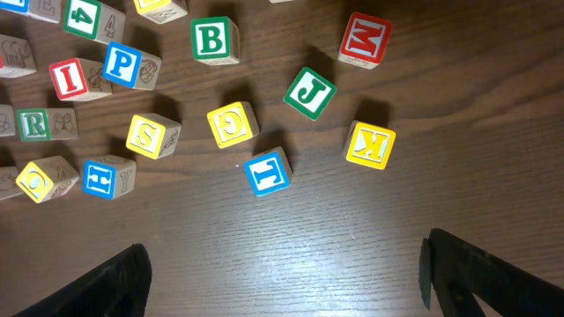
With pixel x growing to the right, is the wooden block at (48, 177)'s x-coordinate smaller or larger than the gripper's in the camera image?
Smaller.
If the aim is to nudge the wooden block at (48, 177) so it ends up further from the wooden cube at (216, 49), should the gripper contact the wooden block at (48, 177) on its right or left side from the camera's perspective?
Right.
